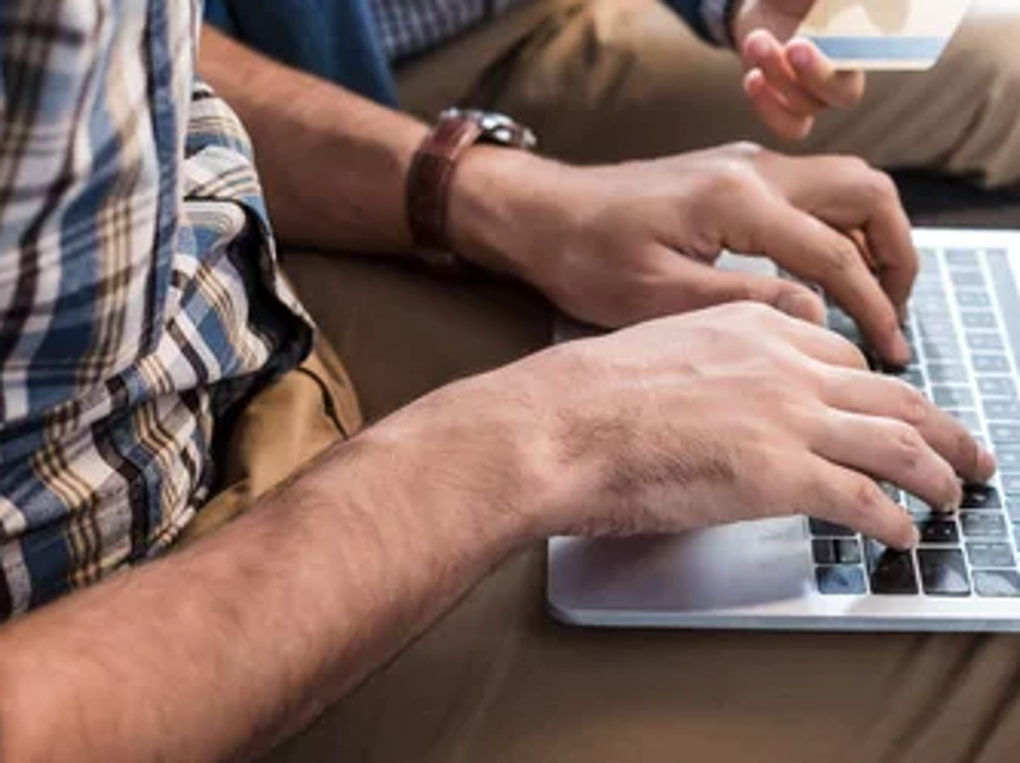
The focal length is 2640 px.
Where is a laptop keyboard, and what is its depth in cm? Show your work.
Pixel: (997, 415)
Endpoints: (957, 595), (966, 252)
Span in pixels = √((966 − 957)² + (595 − 252)²) = 343 px
True span ≈ 14.5 cm
Depth = focal length × true span ÷ span in pixels = 2640 × 14.5 ÷ 343 = 111.6 cm
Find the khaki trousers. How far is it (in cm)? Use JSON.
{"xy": [935, 117], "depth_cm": 138.2}
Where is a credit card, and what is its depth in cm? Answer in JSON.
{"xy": [892, 16], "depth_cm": 117.5}
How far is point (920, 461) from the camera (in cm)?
104.3
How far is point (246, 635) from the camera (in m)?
0.93
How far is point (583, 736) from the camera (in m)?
1.01
